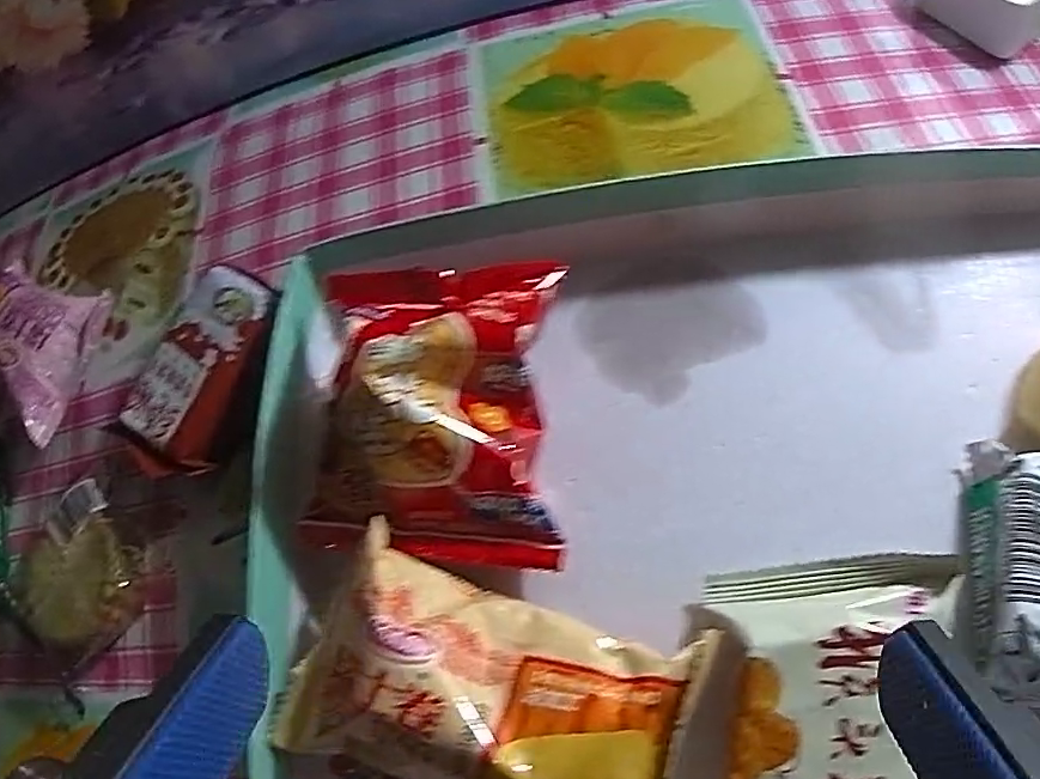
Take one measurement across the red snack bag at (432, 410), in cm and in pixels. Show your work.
True span ≈ 7.8 cm
Endpoints: (431, 559), (433, 270)
Span in pixels = √((433 - 431)² + (559 - 270)²) = 289 px
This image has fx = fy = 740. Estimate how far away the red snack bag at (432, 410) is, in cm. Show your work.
Distance = focal length × true span / span in pixels = 740 × 7.8 / 289 = 20.0 cm
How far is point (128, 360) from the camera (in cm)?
26.3
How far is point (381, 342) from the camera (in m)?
0.182
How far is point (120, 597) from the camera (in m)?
0.208
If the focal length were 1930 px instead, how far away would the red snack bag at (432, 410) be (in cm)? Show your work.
Distance = focal length × true span / span in pixels = 1930 × 7.8 / 289 = 52.1 cm
